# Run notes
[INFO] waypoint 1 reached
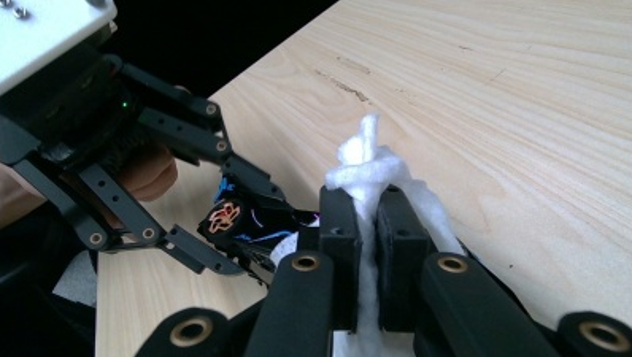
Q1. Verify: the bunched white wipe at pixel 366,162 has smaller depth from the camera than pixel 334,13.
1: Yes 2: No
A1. 1: Yes

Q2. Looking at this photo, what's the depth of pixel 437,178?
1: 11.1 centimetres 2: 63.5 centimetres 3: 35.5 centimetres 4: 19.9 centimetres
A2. 4: 19.9 centimetres

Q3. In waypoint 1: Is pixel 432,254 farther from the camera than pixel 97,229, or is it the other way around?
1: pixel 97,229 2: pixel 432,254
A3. 1: pixel 97,229

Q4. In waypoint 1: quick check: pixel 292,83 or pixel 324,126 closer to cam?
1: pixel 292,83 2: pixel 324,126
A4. 2: pixel 324,126

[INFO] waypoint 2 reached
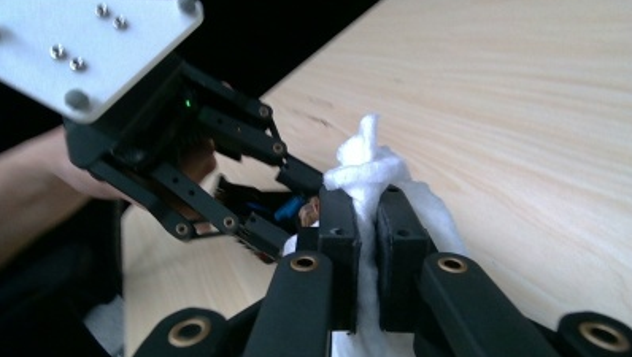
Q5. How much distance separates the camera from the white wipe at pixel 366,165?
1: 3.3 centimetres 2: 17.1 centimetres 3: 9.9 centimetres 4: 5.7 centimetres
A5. 3: 9.9 centimetres

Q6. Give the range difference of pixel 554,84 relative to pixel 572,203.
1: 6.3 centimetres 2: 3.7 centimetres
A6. 1: 6.3 centimetres

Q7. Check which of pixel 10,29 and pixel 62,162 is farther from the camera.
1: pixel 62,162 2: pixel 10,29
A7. 1: pixel 62,162

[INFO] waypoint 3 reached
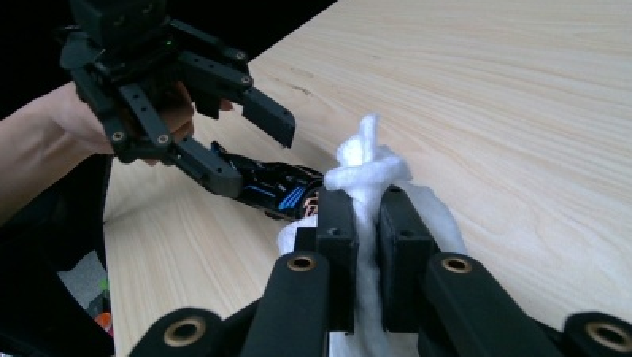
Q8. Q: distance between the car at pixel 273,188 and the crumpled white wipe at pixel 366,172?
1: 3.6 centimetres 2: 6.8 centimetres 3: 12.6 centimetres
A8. 3: 12.6 centimetres

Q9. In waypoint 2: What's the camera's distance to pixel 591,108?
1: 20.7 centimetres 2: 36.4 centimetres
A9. 1: 20.7 centimetres

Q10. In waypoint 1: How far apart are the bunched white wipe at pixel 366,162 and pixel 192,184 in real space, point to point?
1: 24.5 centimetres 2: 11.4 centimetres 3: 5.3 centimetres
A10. 1: 24.5 centimetres

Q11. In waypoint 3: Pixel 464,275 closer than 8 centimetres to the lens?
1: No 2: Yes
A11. 2: Yes

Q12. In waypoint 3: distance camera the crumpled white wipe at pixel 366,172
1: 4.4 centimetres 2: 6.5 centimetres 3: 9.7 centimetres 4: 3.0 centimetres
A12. 3: 9.7 centimetres

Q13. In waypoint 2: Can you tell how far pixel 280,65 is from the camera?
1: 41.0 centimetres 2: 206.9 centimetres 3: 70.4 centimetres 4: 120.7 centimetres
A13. 3: 70.4 centimetres

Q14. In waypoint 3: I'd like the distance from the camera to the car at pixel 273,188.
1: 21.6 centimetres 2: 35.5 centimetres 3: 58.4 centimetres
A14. 1: 21.6 centimetres

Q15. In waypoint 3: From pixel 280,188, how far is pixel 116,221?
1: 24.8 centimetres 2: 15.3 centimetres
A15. 1: 24.8 centimetres

